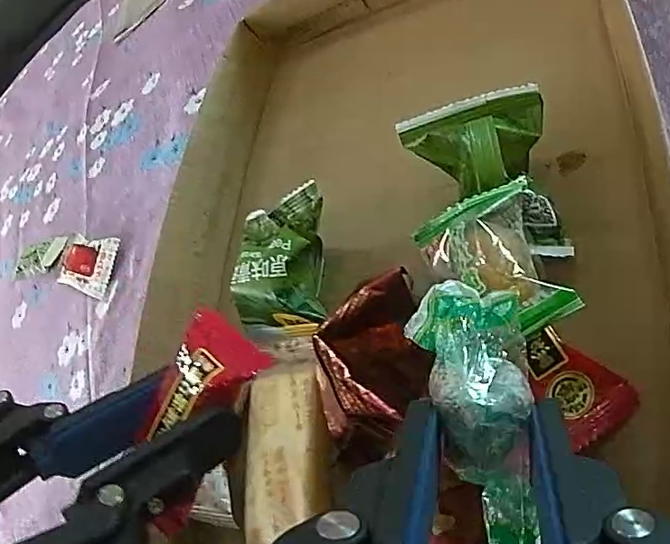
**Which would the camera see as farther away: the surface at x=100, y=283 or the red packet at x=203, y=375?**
surface at x=100, y=283

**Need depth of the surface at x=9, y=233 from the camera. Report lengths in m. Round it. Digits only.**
0.50

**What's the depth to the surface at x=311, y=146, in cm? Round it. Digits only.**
27

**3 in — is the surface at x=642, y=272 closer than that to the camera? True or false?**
false

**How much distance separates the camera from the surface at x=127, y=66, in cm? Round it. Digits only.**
49

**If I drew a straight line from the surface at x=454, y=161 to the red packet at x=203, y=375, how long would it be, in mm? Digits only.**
107

